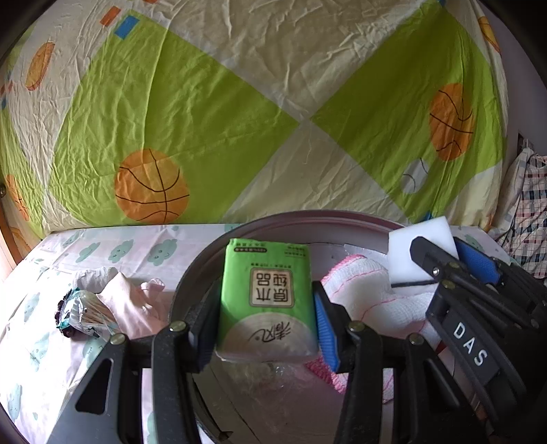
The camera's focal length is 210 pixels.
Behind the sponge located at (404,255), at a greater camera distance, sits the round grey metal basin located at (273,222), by 10 centimetres.
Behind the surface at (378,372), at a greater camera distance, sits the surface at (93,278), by 14 centimetres.
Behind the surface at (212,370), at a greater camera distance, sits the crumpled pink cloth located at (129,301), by 3 centimetres.
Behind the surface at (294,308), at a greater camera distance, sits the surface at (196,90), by 13 centimetres.
